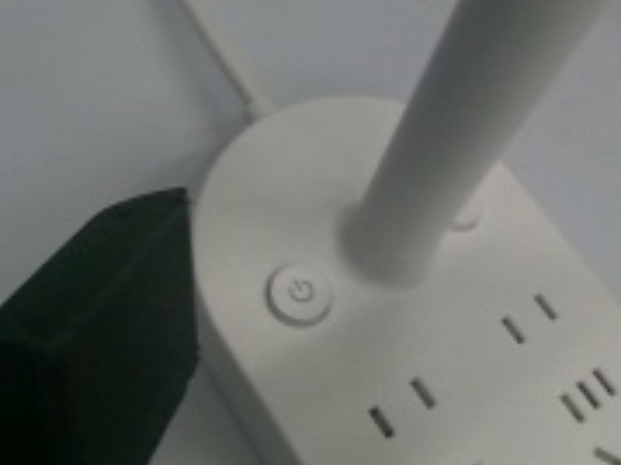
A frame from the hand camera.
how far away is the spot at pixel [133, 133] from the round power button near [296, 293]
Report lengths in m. Roughly 0.086 m.
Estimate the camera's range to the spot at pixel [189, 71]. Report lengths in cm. Roughly 25.1 cm.
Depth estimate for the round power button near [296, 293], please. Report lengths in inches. Roughly 7.3 in.
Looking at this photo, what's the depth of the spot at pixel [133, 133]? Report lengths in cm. Roughly 23.7 cm.
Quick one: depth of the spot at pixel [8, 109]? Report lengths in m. Roughly 0.233 m.
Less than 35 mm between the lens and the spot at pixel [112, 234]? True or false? False.
